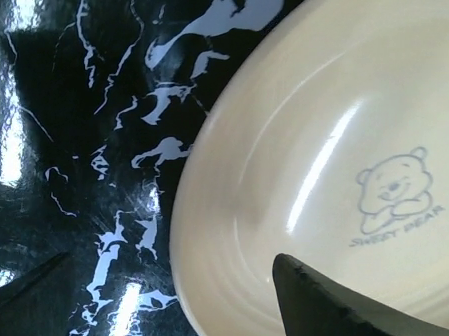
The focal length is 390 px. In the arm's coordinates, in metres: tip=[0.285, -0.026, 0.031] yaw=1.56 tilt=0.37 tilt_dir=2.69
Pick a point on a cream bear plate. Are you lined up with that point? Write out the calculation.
Cream bear plate: at (346, 157)
Spot straight below the gripper: (177, 262)
Gap right in the image ≈ 0.070 m
Gap up in the image ≈ 0.034 m
Image right, in the arm's axes = (cos(yaw), sin(yaw)) = (cos(1.56), sin(1.56)) = (0.011, 1.000)
Image up, in the arm's axes = (-sin(yaw), cos(yaw)) = (-1.000, 0.011)
Move = gap right × image right + gap up × image up = 0.070 × (0.011, 1.000) + 0.034 × (-1.000, 0.011) = (-0.033, 0.070) m
Goal = tip + move = (0.285, -0.026) + (-0.033, 0.070) = (0.252, 0.044) m
Distance to move = √((-0.033)² + 0.070²) = 0.077 m
Lined up (within 0.02 m)? 0.077 ≥ 0.02, so no
